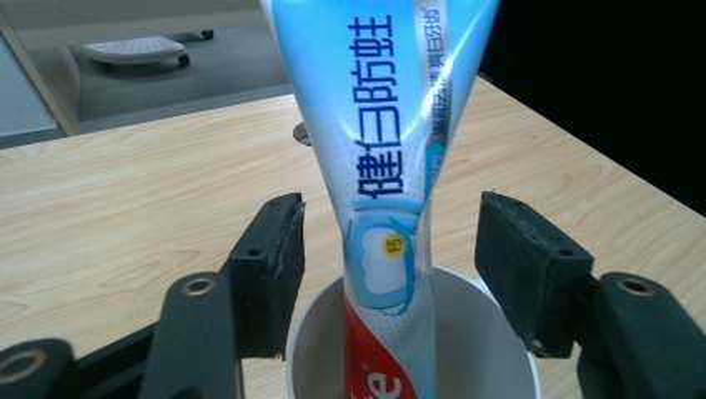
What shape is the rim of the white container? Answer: Round
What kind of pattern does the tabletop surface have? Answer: Light wood grain
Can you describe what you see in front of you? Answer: A blue, white and red toothpaste tube stands in a white cup on a wooden-looking table, with dark gripper fingers open on either side of it.
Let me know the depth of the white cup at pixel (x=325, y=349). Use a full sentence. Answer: The white cup at pixel (x=325, y=349) appears at a camera distance of 0.133 meters.
